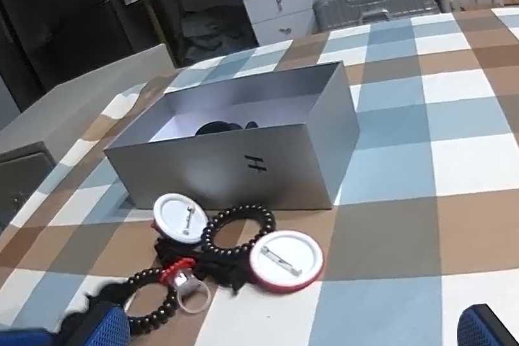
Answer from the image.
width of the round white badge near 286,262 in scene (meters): 0.041
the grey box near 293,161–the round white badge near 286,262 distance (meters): 0.062
